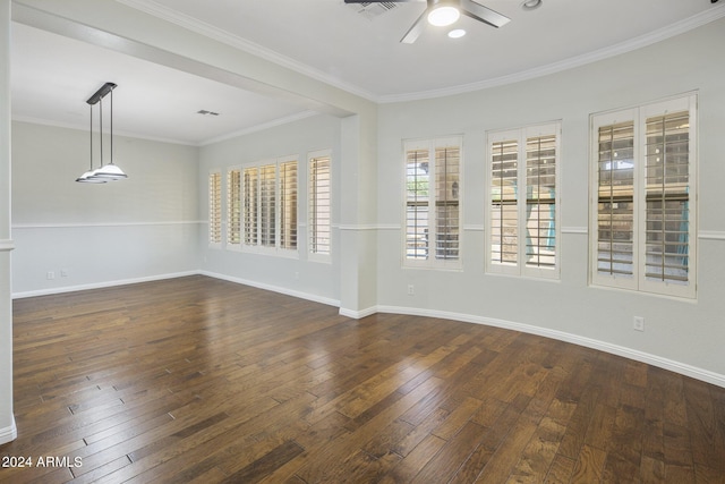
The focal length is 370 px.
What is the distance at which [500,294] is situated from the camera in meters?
4.23

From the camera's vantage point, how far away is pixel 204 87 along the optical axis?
445 centimetres

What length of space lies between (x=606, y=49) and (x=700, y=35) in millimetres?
651

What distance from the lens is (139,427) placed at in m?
2.29

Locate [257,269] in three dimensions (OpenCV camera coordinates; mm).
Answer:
(-1890, 490, 6656)

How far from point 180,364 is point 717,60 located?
5.04m

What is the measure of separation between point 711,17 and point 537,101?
1379mm

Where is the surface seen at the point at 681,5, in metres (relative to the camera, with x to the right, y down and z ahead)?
(2.34, -1.74, 2.71)

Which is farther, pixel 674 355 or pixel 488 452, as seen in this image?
pixel 674 355

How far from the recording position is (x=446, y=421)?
2.38 m

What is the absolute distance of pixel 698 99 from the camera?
9.71 ft

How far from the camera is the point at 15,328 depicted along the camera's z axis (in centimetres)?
422

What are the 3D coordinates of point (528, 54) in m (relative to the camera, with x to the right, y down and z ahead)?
(1.59, -1.79, 3.54)

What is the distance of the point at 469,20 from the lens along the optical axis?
2.94 m

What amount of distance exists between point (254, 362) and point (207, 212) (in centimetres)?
531

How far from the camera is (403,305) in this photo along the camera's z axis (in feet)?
16.0

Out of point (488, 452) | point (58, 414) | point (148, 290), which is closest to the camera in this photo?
point (488, 452)

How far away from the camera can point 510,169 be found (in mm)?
4098

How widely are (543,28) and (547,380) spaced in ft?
9.43

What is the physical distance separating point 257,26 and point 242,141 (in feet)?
13.3

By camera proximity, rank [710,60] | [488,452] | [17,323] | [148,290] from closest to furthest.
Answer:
[488,452] < [710,60] < [17,323] < [148,290]

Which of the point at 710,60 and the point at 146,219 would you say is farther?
the point at 146,219

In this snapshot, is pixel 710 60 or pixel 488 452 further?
pixel 710 60
